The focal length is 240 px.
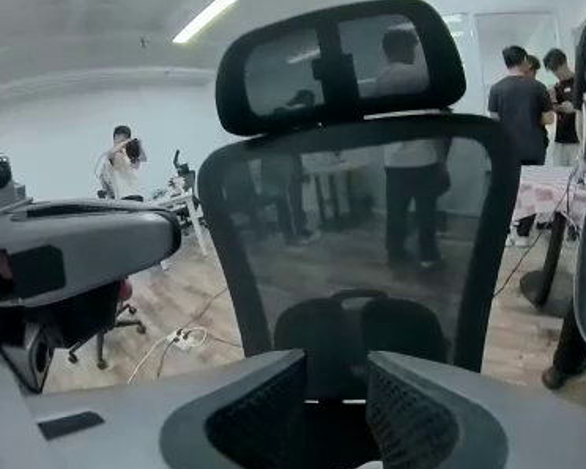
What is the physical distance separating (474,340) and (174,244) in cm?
45.2

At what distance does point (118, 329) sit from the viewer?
5.959ft

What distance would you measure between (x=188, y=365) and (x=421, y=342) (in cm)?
144.2

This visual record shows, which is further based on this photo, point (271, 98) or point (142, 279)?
point (142, 279)

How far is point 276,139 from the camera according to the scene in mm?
388

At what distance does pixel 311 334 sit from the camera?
0.403 m

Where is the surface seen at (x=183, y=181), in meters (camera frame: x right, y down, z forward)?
(-1.347, -0.643, 2.849)

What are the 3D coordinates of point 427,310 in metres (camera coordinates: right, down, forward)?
(0.215, 0.124, 0.335)

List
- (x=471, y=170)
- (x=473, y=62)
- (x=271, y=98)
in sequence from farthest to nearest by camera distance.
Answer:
(x=473, y=62)
(x=271, y=98)
(x=471, y=170)

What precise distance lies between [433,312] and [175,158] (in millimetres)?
3529

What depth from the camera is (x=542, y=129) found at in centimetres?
121.3

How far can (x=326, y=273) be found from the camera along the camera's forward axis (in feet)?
1.250

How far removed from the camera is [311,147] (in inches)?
14.52

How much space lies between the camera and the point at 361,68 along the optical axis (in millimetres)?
309

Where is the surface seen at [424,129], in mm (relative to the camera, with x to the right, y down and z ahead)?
(189, -158, 303)

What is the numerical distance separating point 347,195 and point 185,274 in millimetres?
2674

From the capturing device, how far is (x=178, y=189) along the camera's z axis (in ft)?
9.119

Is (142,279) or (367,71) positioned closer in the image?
(367,71)

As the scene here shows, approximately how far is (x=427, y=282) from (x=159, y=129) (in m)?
5.057

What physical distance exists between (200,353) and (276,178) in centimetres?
143.6

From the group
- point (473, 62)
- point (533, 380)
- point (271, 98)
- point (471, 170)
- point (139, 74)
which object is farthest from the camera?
point (139, 74)

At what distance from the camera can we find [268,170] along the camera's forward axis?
1.286 ft

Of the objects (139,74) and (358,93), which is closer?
(358,93)
